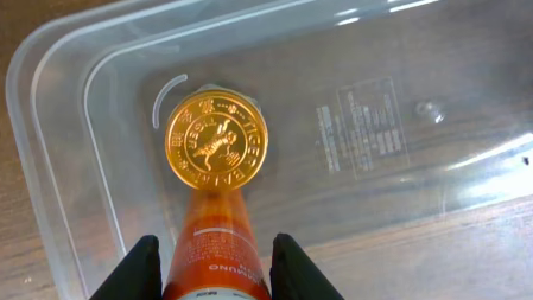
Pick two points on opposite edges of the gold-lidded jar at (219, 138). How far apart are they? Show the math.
Real span: about 3.8 cm
Edges: (165, 138), (267, 138)
Span in pixels = 267 - 165 = 102 px
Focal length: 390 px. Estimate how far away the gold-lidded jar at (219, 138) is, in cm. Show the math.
Distance = focal length * real span / span in pixels = 390 * 3.8 / 102 = 14.5 cm
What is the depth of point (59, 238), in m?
0.206
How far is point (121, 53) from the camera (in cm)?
19.9
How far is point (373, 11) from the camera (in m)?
0.197
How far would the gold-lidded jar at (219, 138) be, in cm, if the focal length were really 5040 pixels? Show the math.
Distance = focal length * real span / span in pixels = 5040 * 3.8 / 102 = 187.8 cm
